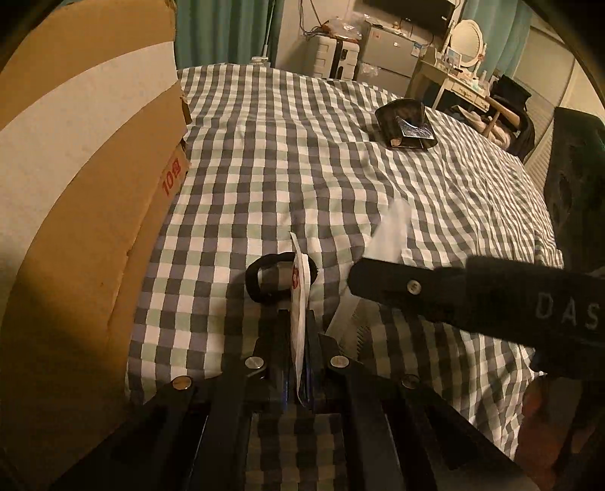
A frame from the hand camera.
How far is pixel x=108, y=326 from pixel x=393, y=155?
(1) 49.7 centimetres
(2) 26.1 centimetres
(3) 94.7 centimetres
(2) 26.1 centimetres
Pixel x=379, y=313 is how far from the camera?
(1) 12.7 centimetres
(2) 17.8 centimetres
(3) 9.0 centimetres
(1) 12.7 centimetres
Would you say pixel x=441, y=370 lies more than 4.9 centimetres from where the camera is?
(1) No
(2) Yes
(2) Yes
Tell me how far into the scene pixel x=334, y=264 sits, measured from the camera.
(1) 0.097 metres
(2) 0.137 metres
(2) 0.137 metres
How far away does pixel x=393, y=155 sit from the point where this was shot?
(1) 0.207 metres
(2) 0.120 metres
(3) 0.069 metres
(1) 0.207 metres
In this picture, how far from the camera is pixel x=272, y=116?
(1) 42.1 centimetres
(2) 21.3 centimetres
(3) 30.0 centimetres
(2) 21.3 centimetres
